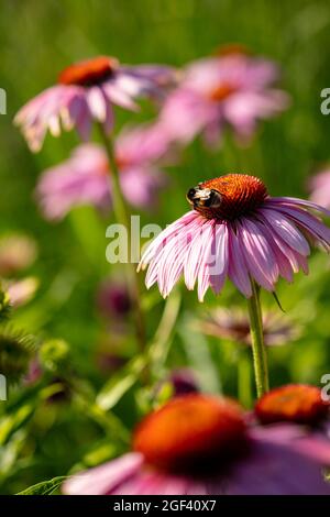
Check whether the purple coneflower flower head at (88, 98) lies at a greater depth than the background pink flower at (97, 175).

no

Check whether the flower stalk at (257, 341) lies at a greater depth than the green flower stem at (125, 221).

no

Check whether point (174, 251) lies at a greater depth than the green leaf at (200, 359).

no

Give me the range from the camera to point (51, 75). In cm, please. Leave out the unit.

123.4

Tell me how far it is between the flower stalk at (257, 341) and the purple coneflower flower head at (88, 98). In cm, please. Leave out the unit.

23.0

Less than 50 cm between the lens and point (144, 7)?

no

